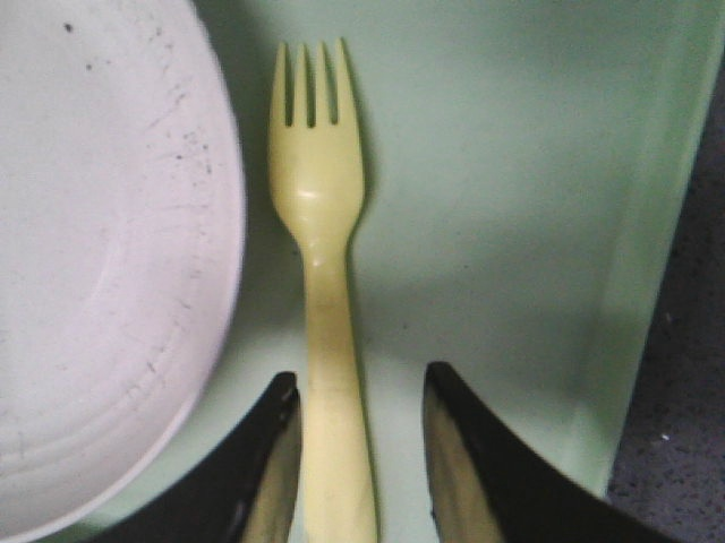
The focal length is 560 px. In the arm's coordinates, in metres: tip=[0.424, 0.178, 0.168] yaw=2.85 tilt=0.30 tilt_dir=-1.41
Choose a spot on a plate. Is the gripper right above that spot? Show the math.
Plate: pixel (121, 192)
Spot straight below the gripper: (394, 350)
Error right in the picture ≈ -0.075 m
Error up in the picture ≈ 0.048 m
Picture right, in the arm's axes = (cos(yaw), sin(yaw)) = (cos(2.85), sin(2.85)) = (-0.958, 0.287)
Picture up, in the arm's axes = (-sin(yaw), cos(yaw)) = (-0.287, -0.958)
Move = error right · picture right + error up · picture up = -0.075 · (-0.958, 0.287) + 0.048 · (-0.287, -0.958) = (0.058, -0.068) m
Goal = tip + move = (0.424, 0.178) + (0.058, -0.068) = (0.482, 0.110) m
Distance to move = √(0.058² + (-0.068)²) = 0.089 m
Lined up (within 0.02 m)? 0.089 ≥ 0.02, so no
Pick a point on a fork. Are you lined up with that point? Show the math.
Fork: pixel (315, 157)
Spot straight below the gripper: (394, 350)
Error right in the picture ≈ -0.019 m
Error up in the picture ≈ 0.057 m
Picture right, in the arm's axes = (cos(yaw), sin(yaw)) = (cos(2.85), sin(2.85)) = (-0.958, 0.287)
Picture up, in the arm's axes = (-sin(yaw), cos(yaw)) = (-0.287, -0.958)
Move = error right · picture right + error up · picture up = -0.019 · (-0.958, 0.287) + 0.057 · (-0.287, -0.958) = (0.002, -0.060) m
Goal = tip + move = (0.424, 0.178) + (0.002, -0.060) = (0.426, 0.118) m
Distance to move = √(0.002² + (-0.060)²) = 0.060 m
Lined up (within 0.02 m)? 0.060 ≥ 0.02, so no
